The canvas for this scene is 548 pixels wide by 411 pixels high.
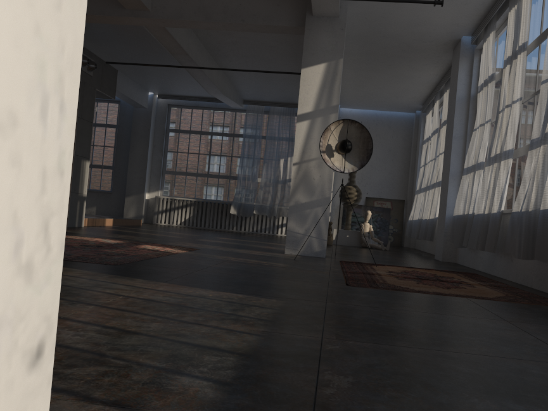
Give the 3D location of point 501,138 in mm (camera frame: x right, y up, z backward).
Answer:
(2963, 874, -7286)

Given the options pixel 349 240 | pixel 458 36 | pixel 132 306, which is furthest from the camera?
pixel 349 240

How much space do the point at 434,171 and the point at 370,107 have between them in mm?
4527

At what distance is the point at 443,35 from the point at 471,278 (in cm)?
516

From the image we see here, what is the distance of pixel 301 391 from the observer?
1633mm

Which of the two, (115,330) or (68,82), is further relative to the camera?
(115,330)

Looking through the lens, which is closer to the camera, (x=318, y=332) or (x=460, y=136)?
(x=318, y=332)

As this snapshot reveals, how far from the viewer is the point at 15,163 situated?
326 mm

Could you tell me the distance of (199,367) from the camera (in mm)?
1796

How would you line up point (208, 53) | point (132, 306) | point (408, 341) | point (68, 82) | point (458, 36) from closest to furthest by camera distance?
point (68, 82) < point (408, 341) < point (132, 306) < point (458, 36) < point (208, 53)

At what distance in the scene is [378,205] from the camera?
54.8 feet

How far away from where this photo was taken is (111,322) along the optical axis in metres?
2.37

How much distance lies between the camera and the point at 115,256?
210 inches

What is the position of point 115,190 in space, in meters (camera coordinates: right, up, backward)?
(-4.96, 0.47, -17.65)

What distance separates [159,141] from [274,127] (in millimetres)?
3641

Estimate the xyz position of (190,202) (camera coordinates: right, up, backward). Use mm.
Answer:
(-2536, 75, -17062)

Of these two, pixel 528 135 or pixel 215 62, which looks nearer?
pixel 528 135

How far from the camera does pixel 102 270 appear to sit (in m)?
4.19

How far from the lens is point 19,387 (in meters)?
0.35

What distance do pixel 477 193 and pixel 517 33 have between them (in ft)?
8.01

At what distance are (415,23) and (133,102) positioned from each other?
9.44 meters

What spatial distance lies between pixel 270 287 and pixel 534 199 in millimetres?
3101

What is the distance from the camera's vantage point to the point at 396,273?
243 inches
